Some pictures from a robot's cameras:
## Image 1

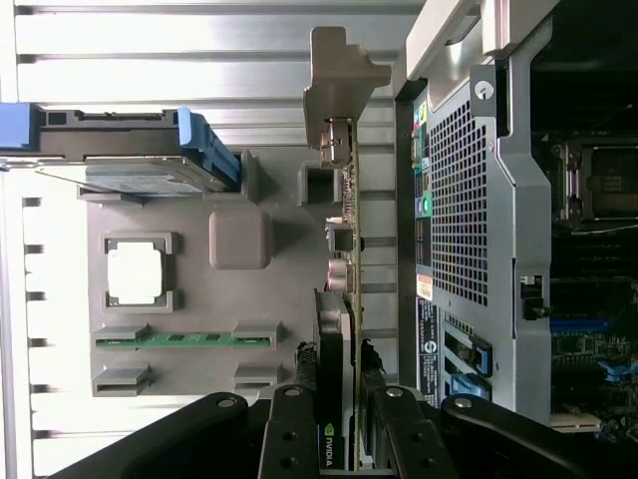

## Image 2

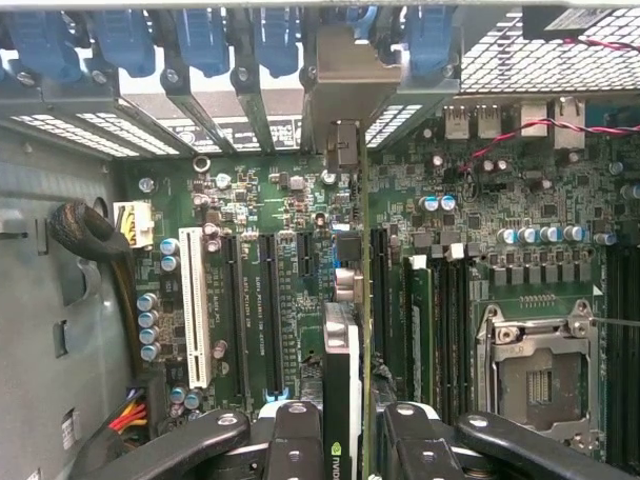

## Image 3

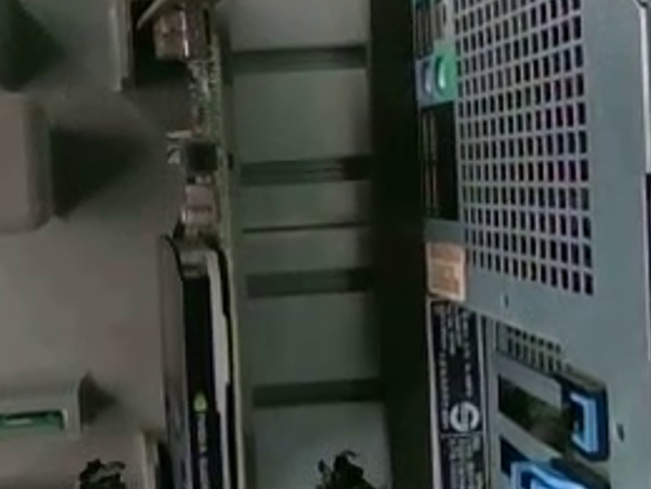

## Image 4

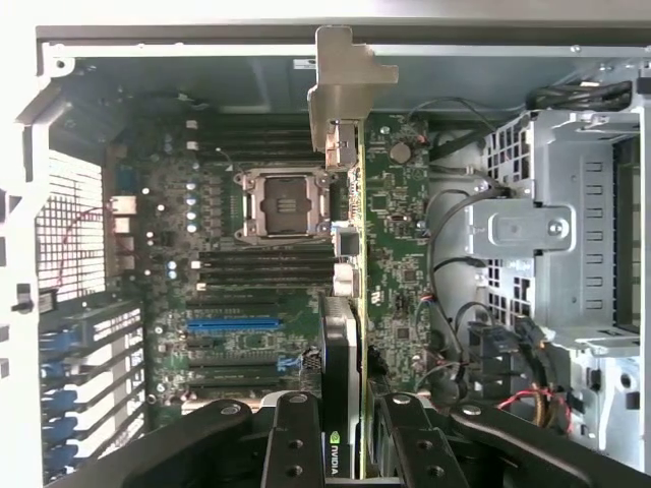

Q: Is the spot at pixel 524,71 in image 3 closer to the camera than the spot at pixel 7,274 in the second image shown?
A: no
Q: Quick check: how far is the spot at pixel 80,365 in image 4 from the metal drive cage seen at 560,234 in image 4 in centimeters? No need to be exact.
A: 39 centimetres
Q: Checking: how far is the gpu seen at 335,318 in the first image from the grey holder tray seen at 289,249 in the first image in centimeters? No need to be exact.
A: 19 centimetres
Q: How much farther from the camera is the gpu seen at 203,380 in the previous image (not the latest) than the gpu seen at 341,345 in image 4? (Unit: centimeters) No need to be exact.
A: 14 centimetres
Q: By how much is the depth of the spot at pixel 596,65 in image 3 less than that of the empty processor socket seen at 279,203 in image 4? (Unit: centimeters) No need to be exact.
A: 18 centimetres
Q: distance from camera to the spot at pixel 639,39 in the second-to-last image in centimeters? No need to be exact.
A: 19 centimetres
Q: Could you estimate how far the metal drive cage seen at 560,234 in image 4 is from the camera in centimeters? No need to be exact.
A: 33 centimetres
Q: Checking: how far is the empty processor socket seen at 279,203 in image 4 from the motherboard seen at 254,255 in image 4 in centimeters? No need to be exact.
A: 6 centimetres
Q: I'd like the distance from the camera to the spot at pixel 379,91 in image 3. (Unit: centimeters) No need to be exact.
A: 34 centimetres
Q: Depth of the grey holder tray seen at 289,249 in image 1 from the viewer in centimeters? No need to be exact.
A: 33 centimetres
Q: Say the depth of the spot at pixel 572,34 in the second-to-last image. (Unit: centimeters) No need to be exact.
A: 22 centimetres
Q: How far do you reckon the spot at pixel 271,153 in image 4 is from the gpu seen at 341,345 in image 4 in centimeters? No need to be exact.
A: 30 centimetres
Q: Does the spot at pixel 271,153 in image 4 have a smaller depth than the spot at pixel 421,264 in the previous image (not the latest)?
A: no
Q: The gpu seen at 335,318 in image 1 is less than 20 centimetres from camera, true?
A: yes
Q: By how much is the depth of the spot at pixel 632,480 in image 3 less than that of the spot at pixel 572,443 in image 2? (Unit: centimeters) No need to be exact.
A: 3 centimetres
